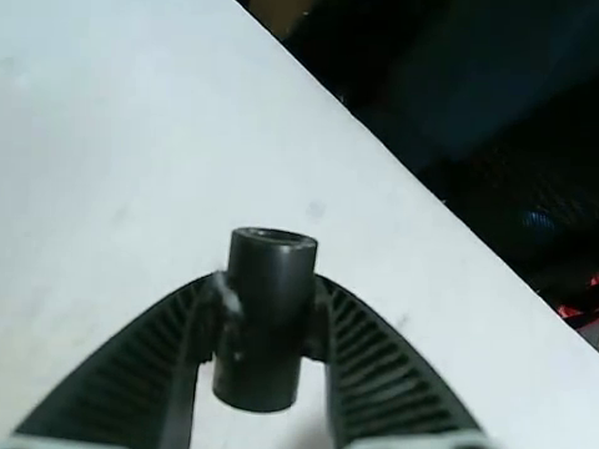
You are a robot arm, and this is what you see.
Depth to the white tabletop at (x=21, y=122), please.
373 millimeters.
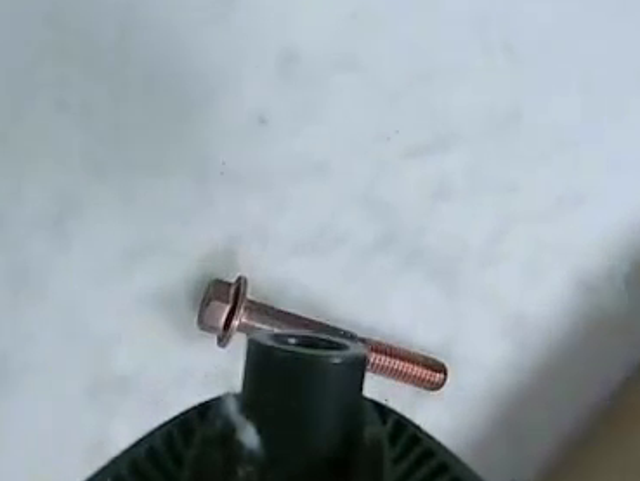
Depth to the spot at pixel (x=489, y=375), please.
242 millimeters.
